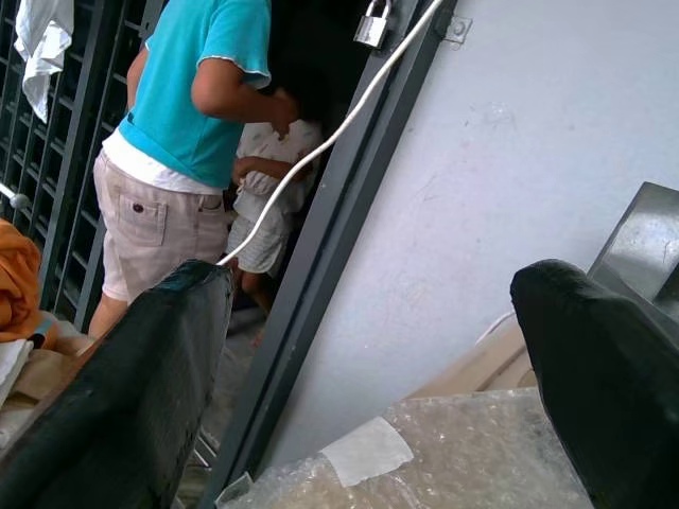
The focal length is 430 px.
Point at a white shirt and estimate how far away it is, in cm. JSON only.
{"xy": [125, 156], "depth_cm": 93.2}
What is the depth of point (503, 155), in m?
0.64
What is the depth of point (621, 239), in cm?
36.5
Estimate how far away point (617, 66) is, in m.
0.54
